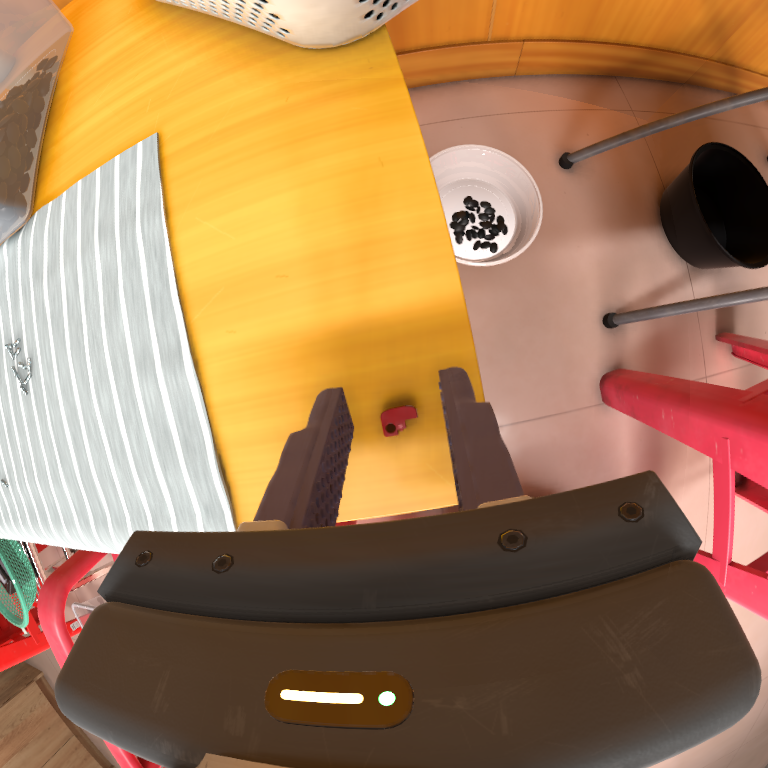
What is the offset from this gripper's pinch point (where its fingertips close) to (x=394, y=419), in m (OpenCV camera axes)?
(0.001, 0.010, 0.022)

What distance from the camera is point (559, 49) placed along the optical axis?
0.519 m

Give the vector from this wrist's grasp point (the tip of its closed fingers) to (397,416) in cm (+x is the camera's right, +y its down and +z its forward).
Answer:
(0.2, 0.8, 2.2)

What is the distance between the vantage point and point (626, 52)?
494 mm

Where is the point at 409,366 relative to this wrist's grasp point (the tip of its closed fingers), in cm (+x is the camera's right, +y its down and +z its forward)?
(0.7, -1.4, 2.3)

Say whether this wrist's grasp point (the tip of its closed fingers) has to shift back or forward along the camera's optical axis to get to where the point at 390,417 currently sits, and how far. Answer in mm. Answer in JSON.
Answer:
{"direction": "forward", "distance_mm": 22}

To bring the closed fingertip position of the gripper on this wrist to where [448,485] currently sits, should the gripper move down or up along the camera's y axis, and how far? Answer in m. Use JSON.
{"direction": "down", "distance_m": 0.042}

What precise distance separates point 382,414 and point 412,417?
14 millimetres

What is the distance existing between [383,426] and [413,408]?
1.6cm

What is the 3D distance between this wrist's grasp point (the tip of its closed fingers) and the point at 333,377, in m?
0.040

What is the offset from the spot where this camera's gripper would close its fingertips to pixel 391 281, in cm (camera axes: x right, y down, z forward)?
(-0.1, -5.3, 2.1)

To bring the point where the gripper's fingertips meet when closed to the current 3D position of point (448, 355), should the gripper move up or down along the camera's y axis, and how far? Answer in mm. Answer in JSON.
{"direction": "up", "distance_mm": 19}

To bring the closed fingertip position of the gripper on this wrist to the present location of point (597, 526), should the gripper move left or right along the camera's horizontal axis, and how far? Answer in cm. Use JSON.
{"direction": "right", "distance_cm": 2.9}

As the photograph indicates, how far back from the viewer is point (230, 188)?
0.590 ft

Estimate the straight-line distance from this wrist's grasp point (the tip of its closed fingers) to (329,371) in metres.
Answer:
0.042

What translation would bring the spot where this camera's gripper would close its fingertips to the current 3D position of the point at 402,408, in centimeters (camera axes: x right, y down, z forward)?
(0.4, 0.5, 2.2)

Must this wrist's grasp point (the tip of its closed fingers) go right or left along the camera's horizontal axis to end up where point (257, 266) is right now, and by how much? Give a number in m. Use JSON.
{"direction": "left", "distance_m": 0.067}

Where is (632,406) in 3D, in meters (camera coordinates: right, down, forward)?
(0.412, 0.037, 0.554)

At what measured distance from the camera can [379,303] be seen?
0.575ft
